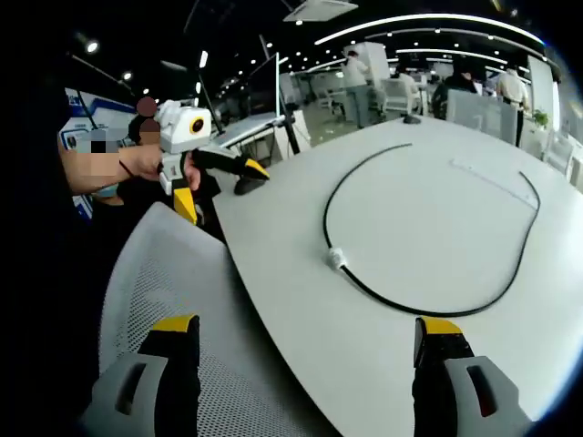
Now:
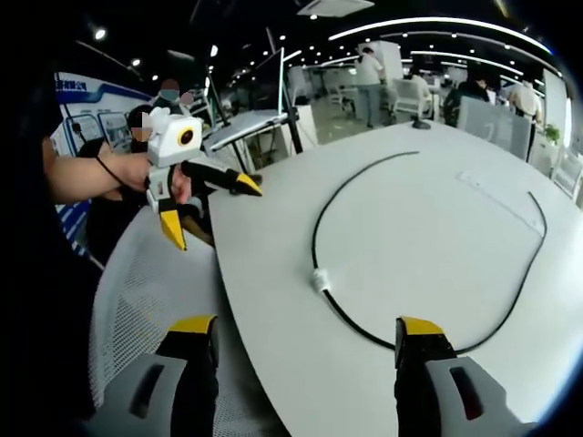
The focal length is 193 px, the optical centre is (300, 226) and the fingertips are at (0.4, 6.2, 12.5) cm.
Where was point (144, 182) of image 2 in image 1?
[157, 169]
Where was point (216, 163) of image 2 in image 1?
[225, 151]
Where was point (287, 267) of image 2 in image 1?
[301, 249]
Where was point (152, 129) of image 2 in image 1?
[162, 123]
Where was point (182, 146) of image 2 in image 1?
[193, 134]
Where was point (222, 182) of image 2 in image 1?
[231, 169]
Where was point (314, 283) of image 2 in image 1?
[331, 261]
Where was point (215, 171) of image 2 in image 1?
[224, 158]
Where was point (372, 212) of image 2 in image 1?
[375, 197]
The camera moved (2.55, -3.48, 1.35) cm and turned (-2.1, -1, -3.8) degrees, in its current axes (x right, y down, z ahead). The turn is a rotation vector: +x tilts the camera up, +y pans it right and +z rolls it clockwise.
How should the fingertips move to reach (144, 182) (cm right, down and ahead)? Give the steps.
Match in image 1: (157, 169)
Lens distortion: too large to triangulate
Estimated depth ≈ 19.6 cm
Right of the camera ≈ -21.4 cm
Down from the camera ≈ -6.1 cm
Offset = (right, down, depth) − fingertips = (-21.4, -6.1, 19.6) − (0.4, 6.2, 12.5) = (-21.8, -12.3, 7.1) cm
Between the fingers? no
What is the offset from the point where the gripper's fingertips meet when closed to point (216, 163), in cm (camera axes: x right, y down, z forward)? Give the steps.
Match in image 1: (225, 151)
Lens distortion: too large to triangulate
Estimated depth ≈ 27.3 cm
Right of the camera ≈ -13.2 cm
Down from the camera ≈ -10.0 cm
Offset = (right, down, depth) − fingertips = (-13.2, -10.0, 27.3) − (0.4, 6.2, 12.5) = (-13.6, -16.2, 14.8) cm
Between the fingers? no
